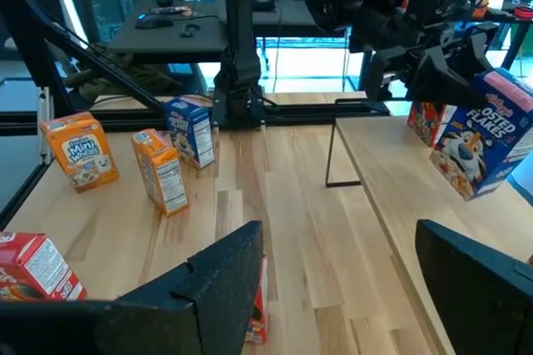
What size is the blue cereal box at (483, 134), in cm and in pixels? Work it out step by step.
Physical size ≈ 12.4 cm
Endpoints: (445, 176), (528, 87)
Size in pixels = sqrt((528 - 445)^2 + (176 - 87)^2) = 122 px
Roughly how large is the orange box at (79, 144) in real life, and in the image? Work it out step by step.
Physical size ≈ 12.7 cm
Endpoints: (66, 117), (99, 184)
Size in pixels = sqrt((99 - 66)^2 + (184 - 117)^2) = 75 px
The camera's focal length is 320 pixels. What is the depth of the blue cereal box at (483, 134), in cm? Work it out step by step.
Distance from the camera = focal length * physical size / size in pixels = 320 * 12.4 / 122 = 32.5 cm
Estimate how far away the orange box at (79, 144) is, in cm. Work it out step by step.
Distance from the camera = focal length * physical size / size in pixels = 320 * 12.7 / 75 = 54.2 cm
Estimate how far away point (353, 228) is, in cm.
54.5
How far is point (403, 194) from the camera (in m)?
0.394
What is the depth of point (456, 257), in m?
0.080
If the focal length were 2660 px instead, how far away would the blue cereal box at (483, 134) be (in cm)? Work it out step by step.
Distance from the camera = focal length * physical size / size in pixels = 2660 * 12.4 / 122 = 270.4 cm
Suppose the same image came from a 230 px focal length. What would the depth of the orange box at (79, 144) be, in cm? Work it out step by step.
Distance from the camera = focal length * physical size / size in pixels = 230 * 12.7 / 75 = 38.9 cm
